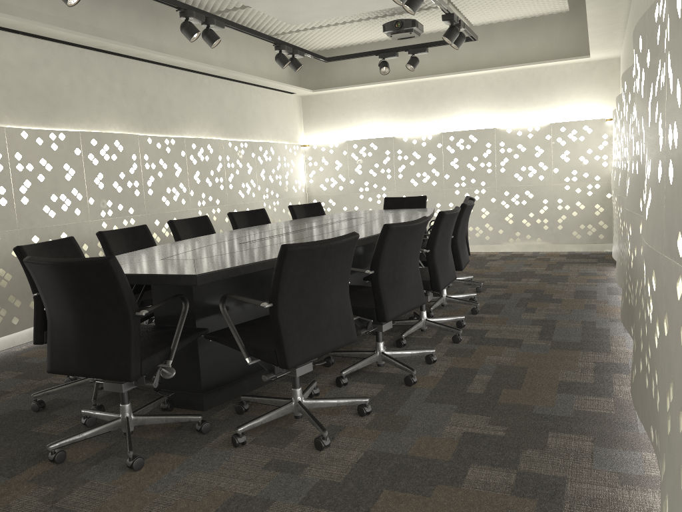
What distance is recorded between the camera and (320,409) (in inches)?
98.8

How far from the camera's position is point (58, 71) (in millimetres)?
4176

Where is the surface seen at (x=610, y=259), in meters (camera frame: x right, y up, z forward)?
(2.68, -0.04, 5.87)

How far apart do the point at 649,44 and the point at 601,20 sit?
3.13 metres

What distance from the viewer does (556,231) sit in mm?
6454

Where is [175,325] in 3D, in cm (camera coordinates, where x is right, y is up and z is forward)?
(-72, -30, 256)

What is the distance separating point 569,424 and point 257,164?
4.91 m

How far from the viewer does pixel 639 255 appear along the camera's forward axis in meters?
2.27

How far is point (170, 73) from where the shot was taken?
17.3 feet

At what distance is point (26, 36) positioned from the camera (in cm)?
394

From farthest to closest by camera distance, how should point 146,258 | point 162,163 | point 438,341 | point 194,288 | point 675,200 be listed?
1. point 162,163
2. point 438,341
3. point 146,258
4. point 194,288
5. point 675,200

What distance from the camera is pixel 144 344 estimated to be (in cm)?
225

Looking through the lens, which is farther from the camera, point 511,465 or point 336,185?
point 336,185

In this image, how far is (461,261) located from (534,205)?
299cm

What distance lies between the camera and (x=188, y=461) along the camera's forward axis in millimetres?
2109

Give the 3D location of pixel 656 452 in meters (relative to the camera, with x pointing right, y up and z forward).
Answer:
(0.92, -0.57, 1.72)

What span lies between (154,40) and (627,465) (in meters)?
4.78

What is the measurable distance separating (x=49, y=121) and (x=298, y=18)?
1.92m

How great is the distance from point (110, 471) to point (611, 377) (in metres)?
2.13

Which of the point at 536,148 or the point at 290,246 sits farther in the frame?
the point at 536,148

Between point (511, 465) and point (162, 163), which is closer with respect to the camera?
point (511, 465)

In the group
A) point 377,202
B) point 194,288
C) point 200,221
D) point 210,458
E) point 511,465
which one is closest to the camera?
point 511,465

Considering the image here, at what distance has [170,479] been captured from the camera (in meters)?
1.99
